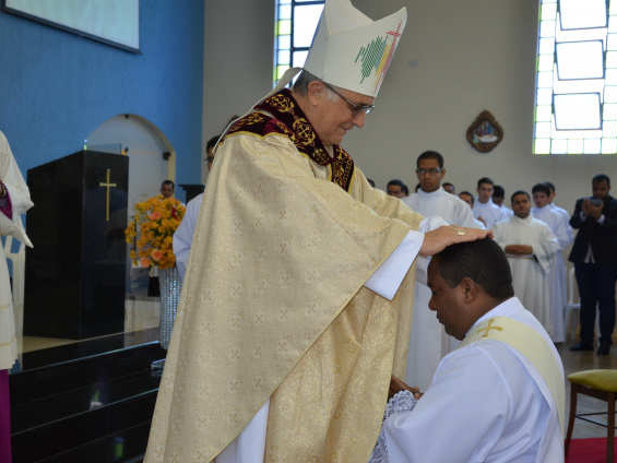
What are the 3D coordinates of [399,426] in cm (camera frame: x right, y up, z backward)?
(23, -50, -186)

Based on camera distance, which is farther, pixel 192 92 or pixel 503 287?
pixel 192 92

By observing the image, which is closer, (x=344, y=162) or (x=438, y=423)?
(x=438, y=423)

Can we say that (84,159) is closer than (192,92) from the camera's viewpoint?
Yes

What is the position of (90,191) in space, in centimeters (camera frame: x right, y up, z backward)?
(-177, 32, -590)

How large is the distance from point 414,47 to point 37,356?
837 cm

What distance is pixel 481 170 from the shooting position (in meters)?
11.1

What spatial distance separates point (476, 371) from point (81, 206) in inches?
182

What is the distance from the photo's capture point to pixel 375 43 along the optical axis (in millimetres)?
2461

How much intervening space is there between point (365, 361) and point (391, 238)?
16.9 inches

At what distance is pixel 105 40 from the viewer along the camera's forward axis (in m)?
10.4

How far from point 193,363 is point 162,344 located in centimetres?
357

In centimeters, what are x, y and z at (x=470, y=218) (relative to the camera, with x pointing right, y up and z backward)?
(126, 10, -567)

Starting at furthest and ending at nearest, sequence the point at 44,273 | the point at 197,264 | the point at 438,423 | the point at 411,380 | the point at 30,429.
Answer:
the point at 44,273, the point at 411,380, the point at 30,429, the point at 197,264, the point at 438,423

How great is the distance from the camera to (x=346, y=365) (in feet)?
7.23

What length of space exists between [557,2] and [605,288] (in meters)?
4.69

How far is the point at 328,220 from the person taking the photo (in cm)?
205

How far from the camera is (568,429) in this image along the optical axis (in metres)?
4.64

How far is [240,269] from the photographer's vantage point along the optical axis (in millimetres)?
2150

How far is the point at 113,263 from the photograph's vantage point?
614 cm

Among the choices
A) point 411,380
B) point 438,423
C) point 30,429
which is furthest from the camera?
point 411,380

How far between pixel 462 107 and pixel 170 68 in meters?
4.80

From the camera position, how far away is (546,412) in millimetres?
1874
